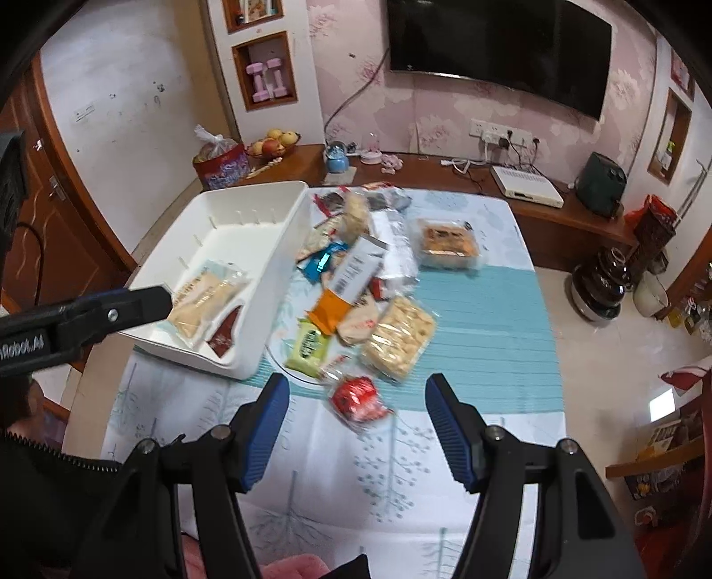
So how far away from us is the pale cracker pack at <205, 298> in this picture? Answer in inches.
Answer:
13.9 inches
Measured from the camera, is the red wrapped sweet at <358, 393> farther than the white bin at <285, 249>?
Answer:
nope
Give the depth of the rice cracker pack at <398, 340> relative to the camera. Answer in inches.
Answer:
11.5 inches
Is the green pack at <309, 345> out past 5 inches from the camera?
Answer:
yep
